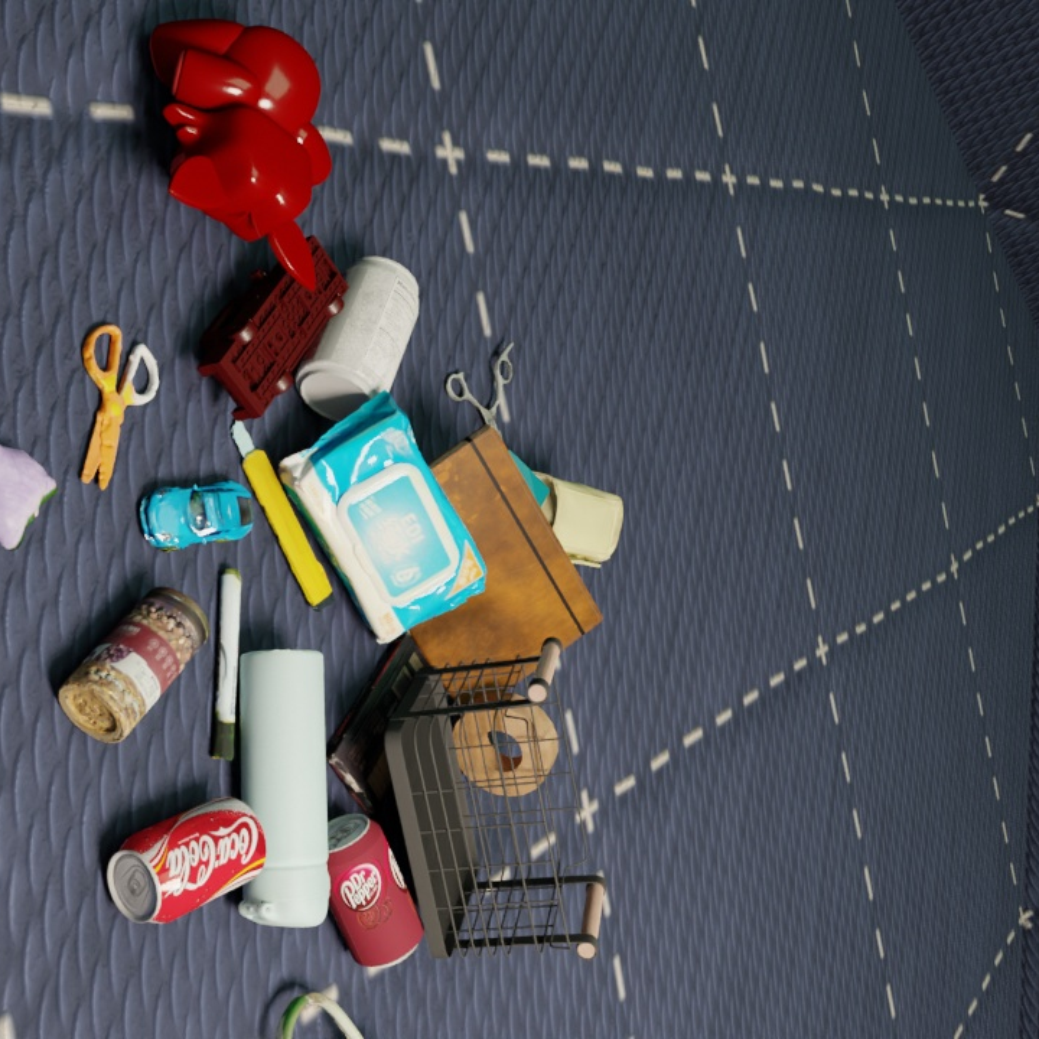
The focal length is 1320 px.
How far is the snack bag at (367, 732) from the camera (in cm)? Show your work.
Edge pixels: (408, 635), (360, 808)
Real size ≈ 15.6 cm
Apparent size = sqrt((408 - 360)^2 + (808 - 635)^2) = 180 px
Depth = focal length * real size / apparent size = 1320 * 15.6 / 180 = 114.4 cm
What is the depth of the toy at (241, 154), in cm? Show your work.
Edge pixels: (269, 27), (304, 288)
Real size ≈ 20.5 cm
Apparent size = sqrt((304 - 269)^2 + (288 - 27)^2) = 263 px
Depth = focal length * real size / apparent size = 1320 * 20.5 / 263 = 102.9 cm
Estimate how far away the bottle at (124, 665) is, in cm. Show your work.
Edge pixels: (190, 598), (79, 729)
Real size ≈ 12.0 cm
Apparent size = sqrt((190 - 79)^2 + (729 - 598)^2) = 172 px
Depth = focal length * real size / apparent size = 1320 * 12.0 / 172 = 92.1 cm
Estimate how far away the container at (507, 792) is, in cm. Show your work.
Edge pixels: (471, 666), (517, 947)
Real size ≈ 23.9 cm
Apparent size = sqrt((517 - 471)^2 + (947 - 666)^2) = 285 px
Depth = focal length * real size / apparent size = 1320 * 23.9 / 285 = 110.7 cm
